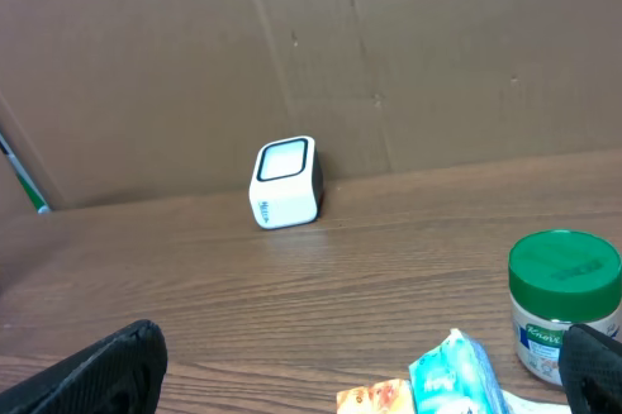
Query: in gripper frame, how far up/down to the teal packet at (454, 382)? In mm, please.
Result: down 131 millimeters
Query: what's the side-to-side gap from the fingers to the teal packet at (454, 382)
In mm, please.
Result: right 52 millimeters
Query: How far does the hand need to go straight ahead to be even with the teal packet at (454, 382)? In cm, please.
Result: 10.1 centimeters
